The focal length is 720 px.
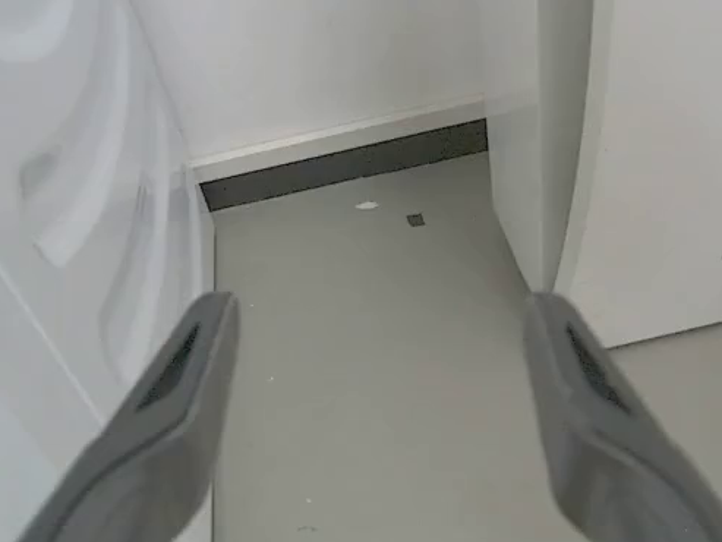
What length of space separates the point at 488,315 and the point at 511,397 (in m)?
0.095

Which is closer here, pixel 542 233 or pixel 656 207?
pixel 656 207

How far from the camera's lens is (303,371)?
2.121ft

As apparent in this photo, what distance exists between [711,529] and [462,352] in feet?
1.839

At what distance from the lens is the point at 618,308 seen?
0.545 m

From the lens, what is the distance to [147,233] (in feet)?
1.799

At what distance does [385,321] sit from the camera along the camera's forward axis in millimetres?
676

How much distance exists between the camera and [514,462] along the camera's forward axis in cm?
54.2

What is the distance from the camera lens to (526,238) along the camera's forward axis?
1.947 feet

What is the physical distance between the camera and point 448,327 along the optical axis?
0.654 meters

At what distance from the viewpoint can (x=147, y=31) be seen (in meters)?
0.720

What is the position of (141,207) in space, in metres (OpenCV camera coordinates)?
(-0.166, -0.049, 0.548)

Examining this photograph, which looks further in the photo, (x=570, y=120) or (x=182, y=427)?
(x=570, y=120)

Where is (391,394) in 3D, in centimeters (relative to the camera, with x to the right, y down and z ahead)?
(2.6, 10.5, 61.0)

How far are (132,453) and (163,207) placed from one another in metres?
0.562

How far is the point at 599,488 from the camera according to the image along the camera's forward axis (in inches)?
3.31

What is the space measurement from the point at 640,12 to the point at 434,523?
0.360m

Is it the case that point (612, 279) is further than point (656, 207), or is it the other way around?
point (612, 279)

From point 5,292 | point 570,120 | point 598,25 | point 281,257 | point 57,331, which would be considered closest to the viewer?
point 5,292

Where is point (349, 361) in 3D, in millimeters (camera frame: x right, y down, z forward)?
(-10, 80, 647)

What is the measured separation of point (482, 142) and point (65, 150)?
52.4 centimetres

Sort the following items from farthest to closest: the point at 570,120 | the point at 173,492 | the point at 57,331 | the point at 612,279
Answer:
the point at 612,279, the point at 570,120, the point at 57,331, the point at 173,492

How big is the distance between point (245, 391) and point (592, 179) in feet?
1.162
